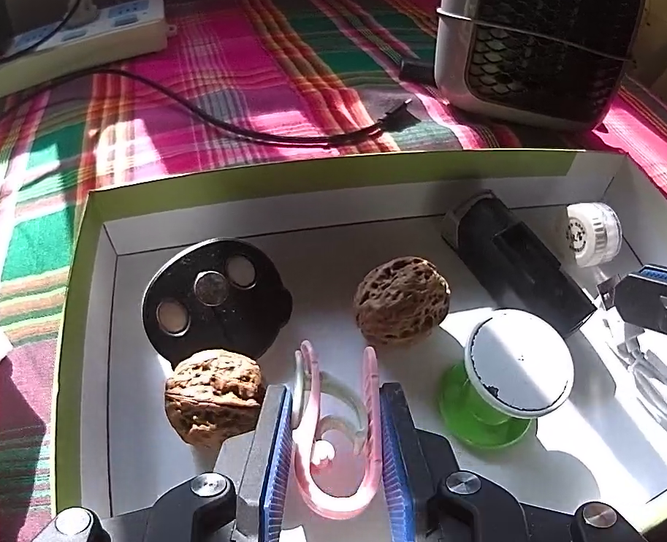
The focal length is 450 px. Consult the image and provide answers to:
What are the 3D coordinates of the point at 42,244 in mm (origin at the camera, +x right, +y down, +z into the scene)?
(-128, -13, 169)

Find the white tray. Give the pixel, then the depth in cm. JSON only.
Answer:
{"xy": [92, 364], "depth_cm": 12.2}

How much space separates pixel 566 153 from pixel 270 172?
12.9 cm

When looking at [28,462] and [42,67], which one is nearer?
[28,462]

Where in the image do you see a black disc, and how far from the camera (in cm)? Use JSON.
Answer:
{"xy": [216, 302], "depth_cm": 13.4}

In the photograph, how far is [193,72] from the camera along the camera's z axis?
25.8 centimetres

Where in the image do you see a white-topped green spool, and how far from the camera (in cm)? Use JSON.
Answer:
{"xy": [508, 382], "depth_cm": 11.0}

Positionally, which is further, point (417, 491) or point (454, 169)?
point (454, 169)

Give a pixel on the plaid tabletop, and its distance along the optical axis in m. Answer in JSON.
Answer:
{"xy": [245, 79], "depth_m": 0.263}

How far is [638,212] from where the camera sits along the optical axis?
0.182 metres

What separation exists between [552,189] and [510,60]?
0.077m

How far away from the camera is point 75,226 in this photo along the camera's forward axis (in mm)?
176

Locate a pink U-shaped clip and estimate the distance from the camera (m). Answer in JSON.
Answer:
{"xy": [337, 444], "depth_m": 0.118}

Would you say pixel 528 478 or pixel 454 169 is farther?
pixel 454 169

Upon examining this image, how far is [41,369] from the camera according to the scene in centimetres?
13.5

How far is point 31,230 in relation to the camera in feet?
0.569

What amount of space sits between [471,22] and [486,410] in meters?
0.188

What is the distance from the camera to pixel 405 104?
244 millimetres

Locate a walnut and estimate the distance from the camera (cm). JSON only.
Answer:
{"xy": [212, 397], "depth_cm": 11.1}

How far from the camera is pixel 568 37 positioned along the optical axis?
0.643 feet

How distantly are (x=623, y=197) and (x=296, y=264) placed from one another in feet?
0.541

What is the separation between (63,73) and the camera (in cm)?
26.5

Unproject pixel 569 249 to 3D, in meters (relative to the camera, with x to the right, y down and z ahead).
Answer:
(0.107, -0.010, 0.185)
